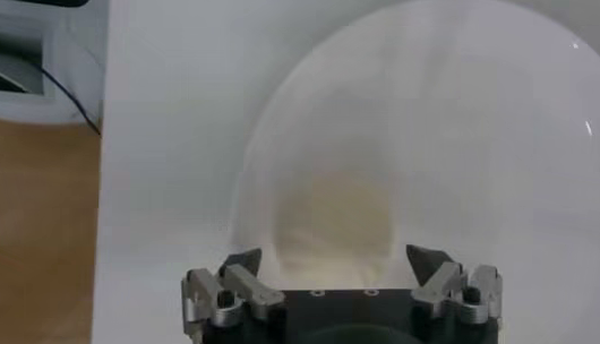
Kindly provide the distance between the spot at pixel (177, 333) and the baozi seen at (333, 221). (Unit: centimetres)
13.0 cm
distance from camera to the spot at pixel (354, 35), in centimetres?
23.5 cm
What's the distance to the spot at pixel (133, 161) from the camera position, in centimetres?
24.9 cm
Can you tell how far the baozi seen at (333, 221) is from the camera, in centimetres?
25.7 cm
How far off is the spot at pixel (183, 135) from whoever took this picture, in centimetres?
25.1 cm
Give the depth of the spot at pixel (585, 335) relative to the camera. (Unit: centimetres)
28.0 cm
